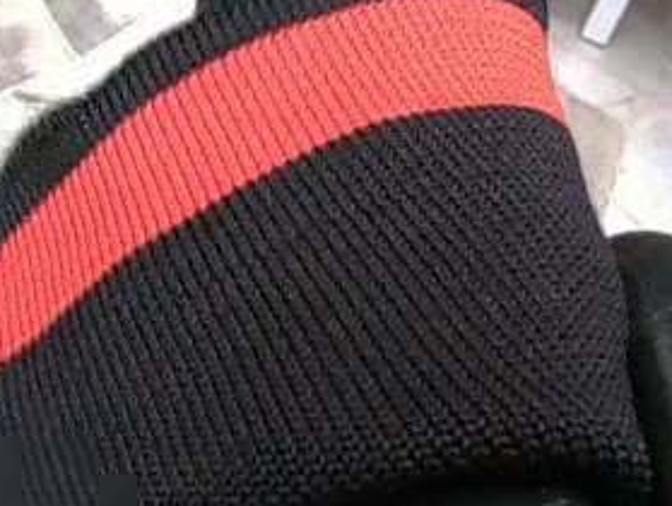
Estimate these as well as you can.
> For the log: distance between the spot at column 143, row 196 and the spot at column 61, row 285? Give it in centimetres. Number only.
1.1
> Which of these is closer to the viewer: the spot at column 196, row 326 or the spot at column 644, row 153?
spot at column 196, row 326
> How far from the camera would you say the spot at column 61, row 285 is? Give it in centimetres. Number only.
8.1
> Please tell me the depth of the spot at column 186, row 401 as seen from the camera. Give it in centimetres. Number only.
6.8
> camera to the spot at column 381, row 191 distance pls
Give it in centimetres. Number only.
6.6
> Need depth of the spot at column 143, row 196 from the camera. Give it in centimetres. Number only.
7.6
> What is the depth value of the spot at column 535, row 114? Give it in centimetres. Number only.
7.3
